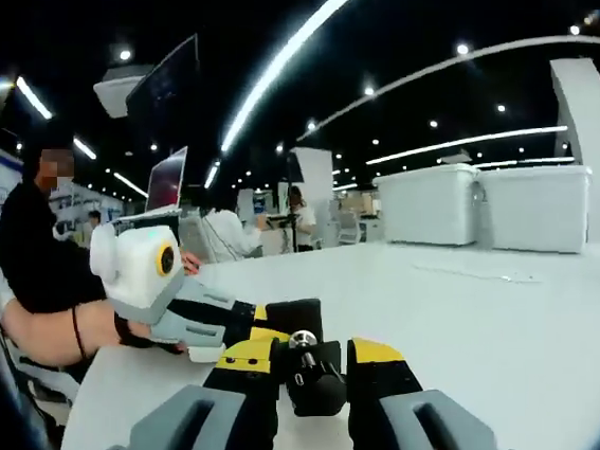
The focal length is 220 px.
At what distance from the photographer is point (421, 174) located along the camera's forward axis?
27.33 inches

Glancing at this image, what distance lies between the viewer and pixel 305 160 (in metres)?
5.092

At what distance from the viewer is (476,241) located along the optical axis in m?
0.643

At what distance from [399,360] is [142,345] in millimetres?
247

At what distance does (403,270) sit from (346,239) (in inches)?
117.13

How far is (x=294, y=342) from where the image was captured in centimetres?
15.1

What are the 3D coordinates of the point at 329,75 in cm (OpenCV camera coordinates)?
(39.4, -219.4, 272.9)

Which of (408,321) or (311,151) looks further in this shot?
(311,151)

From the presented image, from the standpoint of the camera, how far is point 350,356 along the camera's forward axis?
0.089 metres

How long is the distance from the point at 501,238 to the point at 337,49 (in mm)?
2838

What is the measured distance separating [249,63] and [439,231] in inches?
112.01

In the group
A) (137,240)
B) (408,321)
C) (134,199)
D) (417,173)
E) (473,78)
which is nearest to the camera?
(137,240)

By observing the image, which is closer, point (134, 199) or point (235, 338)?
point (235, 338)

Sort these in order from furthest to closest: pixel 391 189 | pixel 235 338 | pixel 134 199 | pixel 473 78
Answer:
pixel 134 199 → pixel 473 78 → pixel 391 189 → pixel 235 338

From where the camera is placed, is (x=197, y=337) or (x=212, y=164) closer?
(x=197, y=337)

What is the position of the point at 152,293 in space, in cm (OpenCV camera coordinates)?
(-11.3, 5.1, 13.7)

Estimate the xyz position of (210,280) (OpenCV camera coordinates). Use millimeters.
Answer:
(-207, 124, 471)

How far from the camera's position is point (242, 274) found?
1.707 ft

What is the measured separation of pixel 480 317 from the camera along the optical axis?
0.179 m

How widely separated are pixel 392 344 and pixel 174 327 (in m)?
0.195

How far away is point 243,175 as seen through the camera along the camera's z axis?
510.9 centimetres

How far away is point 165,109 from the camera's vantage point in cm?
72.6

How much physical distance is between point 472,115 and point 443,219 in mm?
4336
